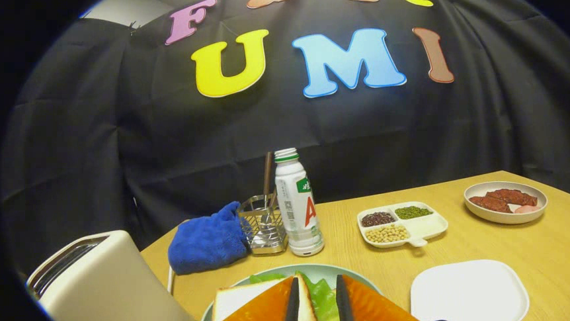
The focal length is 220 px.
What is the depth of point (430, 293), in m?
0.200
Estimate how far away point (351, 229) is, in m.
0.443
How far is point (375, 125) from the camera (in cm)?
64.3
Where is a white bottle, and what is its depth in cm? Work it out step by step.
Location: (297, 210)
Opposite edges: (280, 206), (312, 199)
Span in pixels = √((312 - 280)² + (206 - 199)²) = 33 px
Real span ≈ 5.5 cm
Distance from the camera = focal length × real span / span in pixels = 220 × 5.5 / 33 = 36.7 cm
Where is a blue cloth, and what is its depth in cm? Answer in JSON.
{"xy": [207, 237], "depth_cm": 37.9}
